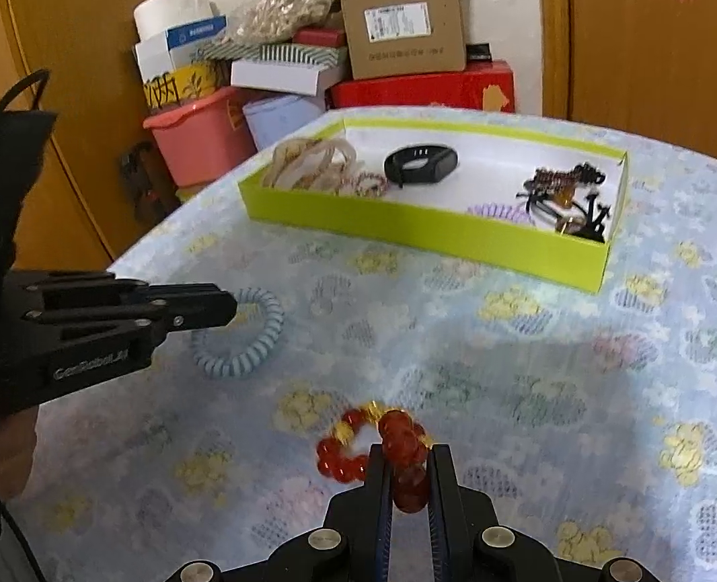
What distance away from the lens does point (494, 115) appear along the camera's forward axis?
0.445 meters

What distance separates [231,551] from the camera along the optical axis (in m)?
0.135

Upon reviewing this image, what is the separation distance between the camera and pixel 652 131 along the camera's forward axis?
816 mm

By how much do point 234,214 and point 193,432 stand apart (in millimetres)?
225

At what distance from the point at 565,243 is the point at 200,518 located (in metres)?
0.217

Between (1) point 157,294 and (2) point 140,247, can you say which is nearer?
(1) point 157,294

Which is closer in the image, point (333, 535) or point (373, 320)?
point (333, 535)

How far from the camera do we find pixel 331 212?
0.924ft

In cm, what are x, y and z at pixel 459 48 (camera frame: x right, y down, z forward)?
(19.3, -52.5, 75.2)

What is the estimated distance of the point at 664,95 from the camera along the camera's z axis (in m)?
0.740

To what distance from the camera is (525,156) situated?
0.319 m

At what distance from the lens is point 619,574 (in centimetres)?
4.7

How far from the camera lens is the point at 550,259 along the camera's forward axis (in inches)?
8.04

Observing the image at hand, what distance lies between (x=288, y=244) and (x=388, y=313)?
0.363 feet

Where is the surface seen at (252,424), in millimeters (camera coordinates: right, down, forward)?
(-51, 60, 182)

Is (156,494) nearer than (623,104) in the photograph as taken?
Yes

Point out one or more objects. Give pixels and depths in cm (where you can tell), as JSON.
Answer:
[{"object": "floral tablecloth", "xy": [644, 374], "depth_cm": 15.5}, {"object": "red bead bracelet", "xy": [401, 442]}]

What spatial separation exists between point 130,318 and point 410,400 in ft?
0.424
